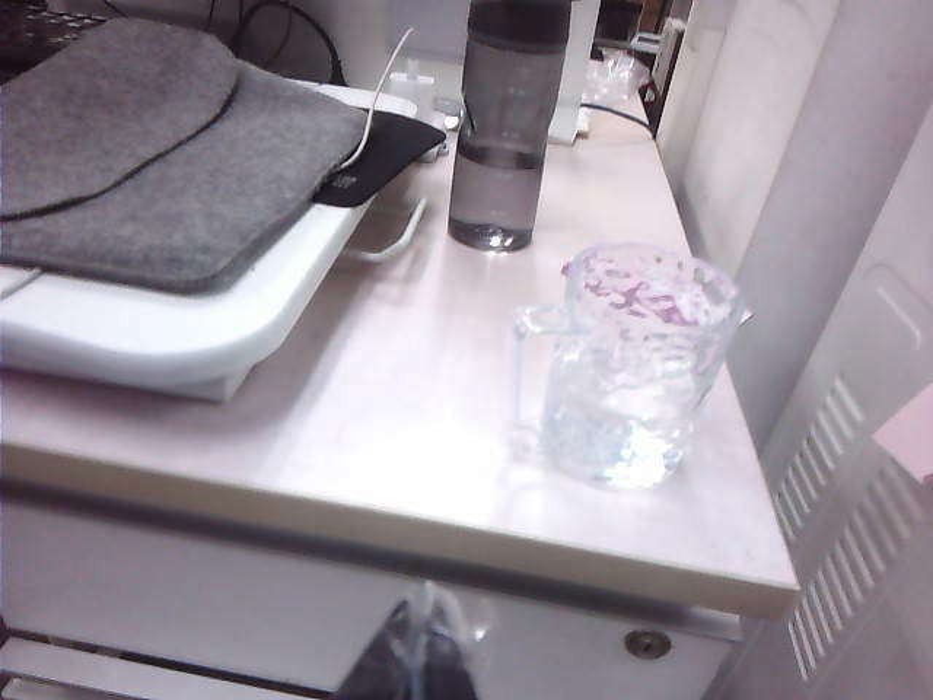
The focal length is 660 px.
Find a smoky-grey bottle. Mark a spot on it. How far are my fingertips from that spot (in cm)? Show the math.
Where the fingertips would meet: at (414, 617), depth ~ 9.5 cm
Smoky-grey bottle: at (503, 131), depth ~ 47.9 cm
Ahead = object depth - fingertip depth = 47.9 - 9.5 = 38.4 cm
Right of the fingertips ~ 2.7 cm
Down from the fingertips ~ -19.7 cm
Total distance = sqrt(ahead**2 + right**2 + down**2) = sqrt(38.4**2 + 2.7**2 + (-19.7)**2) = 43.2 cm
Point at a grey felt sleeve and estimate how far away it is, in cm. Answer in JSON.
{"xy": [133, 146], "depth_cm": 41.2}
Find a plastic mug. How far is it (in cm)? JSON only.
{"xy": [634, 366], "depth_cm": 27.9}
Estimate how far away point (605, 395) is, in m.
0.29
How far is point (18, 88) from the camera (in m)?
0.43
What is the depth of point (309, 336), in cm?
39.9
